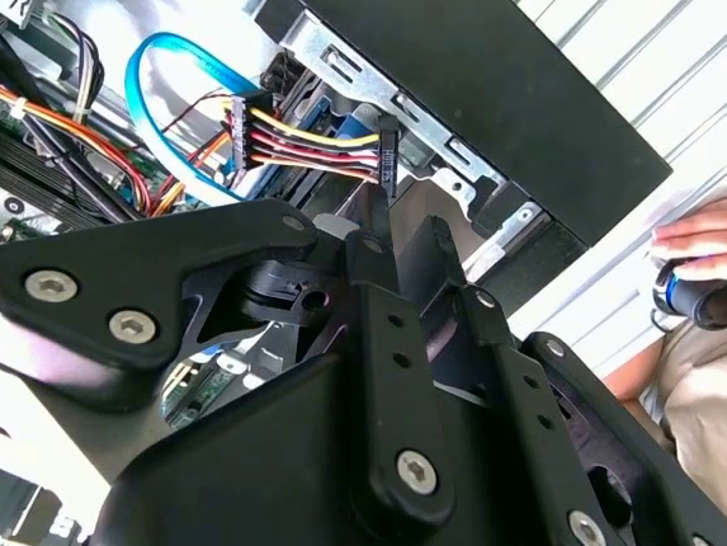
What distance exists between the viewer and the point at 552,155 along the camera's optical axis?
0.15m

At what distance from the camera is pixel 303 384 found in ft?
0.26

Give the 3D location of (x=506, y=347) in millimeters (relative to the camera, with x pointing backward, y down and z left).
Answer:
(-105, 15, -30)

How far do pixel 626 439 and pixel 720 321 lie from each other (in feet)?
1.12

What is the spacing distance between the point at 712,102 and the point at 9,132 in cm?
44.5

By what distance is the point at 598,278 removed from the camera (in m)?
0.40

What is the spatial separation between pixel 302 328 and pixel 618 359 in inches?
15.95

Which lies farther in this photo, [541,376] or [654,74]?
[654,74]

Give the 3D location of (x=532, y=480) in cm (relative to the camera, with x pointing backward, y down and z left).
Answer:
(-7.3, 3.0, -2.4)

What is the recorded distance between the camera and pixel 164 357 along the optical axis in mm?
68

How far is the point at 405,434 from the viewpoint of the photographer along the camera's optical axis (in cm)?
6.9

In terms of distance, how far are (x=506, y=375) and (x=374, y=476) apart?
0.04 m

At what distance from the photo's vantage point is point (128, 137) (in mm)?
315

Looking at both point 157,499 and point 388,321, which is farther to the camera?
point 388,321

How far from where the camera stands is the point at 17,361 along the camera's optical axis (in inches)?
2.57

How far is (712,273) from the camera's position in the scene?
34.5 centimetres

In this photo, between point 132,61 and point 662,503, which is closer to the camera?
point 662,503
